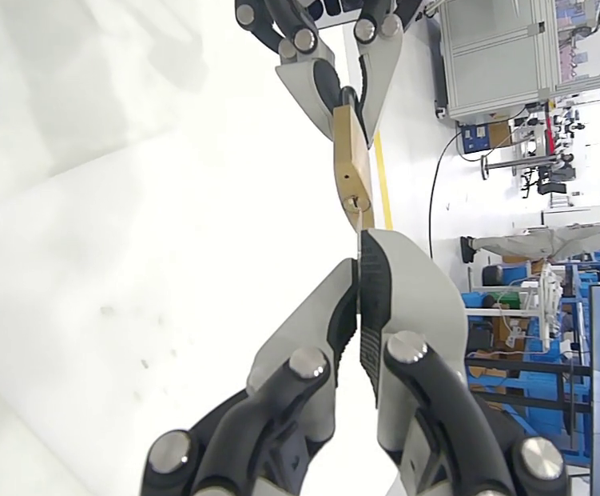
> Quick one: depth of the spot at (x=511, y=56), in metres? Return JSON.
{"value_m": 2.60}
> Is the spot at (x=252, y=105) nearer than 1 m to the camera or not? Return JSON.
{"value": true}
> How far does the spot at (x=415, y=72) lie from the point of view of this shot, in metres? Return JSON.
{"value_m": 2.68}
